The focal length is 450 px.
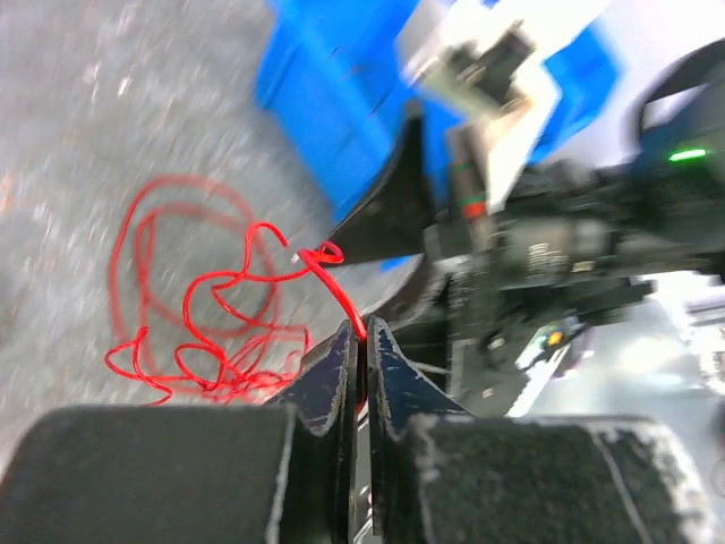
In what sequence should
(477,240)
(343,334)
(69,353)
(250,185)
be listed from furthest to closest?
(250,185)
(69,353)
(477,240)
(343,334)

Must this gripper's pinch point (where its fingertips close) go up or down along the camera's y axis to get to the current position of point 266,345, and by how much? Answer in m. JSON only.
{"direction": "down", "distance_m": 0.040}

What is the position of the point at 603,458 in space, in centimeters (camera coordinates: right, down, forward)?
(1.7, 1.3, 3.1)

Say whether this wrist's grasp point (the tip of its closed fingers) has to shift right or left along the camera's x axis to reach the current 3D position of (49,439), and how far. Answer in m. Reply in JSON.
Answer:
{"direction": "left", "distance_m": 0.021}

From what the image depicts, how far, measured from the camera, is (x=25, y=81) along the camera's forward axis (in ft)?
1.099

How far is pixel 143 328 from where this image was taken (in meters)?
0.329

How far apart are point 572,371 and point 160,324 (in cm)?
45.8

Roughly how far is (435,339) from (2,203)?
314 millimetres

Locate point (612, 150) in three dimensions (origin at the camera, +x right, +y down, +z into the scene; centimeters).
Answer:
(37.0, -18.7, 67.1)

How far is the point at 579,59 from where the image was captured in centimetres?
61.1

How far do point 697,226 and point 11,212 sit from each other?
0.401 metres

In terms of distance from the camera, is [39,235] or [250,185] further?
[250,185]

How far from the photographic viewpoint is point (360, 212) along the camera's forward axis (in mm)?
264

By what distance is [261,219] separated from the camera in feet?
1.308

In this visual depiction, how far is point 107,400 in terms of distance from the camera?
1.004 feet

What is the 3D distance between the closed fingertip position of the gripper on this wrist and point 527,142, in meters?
0.095

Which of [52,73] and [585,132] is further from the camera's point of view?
[585,132]

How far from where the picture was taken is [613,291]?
406 millimetres

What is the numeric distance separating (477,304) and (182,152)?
0.311 m

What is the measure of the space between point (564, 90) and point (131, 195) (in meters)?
0.464

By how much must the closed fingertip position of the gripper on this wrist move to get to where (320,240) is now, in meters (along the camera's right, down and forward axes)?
(-0.045, -0.050, 0.273)

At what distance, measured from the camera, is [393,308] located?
0.652 feet

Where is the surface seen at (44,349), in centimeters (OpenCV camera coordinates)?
(-21.9, 5.2, 29.6)

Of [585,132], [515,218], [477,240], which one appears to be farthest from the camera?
[585,132]

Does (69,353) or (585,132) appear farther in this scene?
(585,132)

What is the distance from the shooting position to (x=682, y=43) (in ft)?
1.798

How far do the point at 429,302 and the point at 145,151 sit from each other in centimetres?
30.1
